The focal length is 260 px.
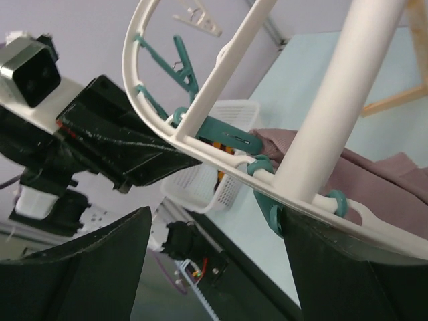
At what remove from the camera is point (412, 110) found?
1.714 ft

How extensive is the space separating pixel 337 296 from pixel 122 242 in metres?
0.076

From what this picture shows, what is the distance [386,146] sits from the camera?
1.726 ft

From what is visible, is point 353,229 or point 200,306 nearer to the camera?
point 353,229

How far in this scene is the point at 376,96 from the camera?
0.581 meters

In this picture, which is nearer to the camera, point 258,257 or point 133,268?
point 133,268

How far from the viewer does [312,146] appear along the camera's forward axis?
4.88 inches

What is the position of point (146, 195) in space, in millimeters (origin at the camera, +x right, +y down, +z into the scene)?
(-193, 91, 860)

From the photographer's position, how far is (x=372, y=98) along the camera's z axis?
583 millimetres

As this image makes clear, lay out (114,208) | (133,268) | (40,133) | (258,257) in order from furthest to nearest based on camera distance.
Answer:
(114,208) > (258,257) > (40,133) > (133,268)

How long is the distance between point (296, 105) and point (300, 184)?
25.91 inches

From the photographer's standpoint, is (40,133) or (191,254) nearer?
(40,133)

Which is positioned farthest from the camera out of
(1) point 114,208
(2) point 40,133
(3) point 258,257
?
(1) point 114,208

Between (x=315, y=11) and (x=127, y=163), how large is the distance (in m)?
0.763

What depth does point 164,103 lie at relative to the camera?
0.846 metres

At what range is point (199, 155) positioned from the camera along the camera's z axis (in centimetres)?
14.5

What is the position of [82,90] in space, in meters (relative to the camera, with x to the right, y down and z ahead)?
(-0.115, -0.072, 0.251)

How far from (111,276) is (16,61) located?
0.192m

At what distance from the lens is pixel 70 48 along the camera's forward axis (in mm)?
666

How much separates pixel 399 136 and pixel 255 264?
399mm

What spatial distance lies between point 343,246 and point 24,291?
8.5cm

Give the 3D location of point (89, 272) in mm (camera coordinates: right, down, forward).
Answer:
(-35, 31, 80)

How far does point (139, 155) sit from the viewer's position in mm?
254
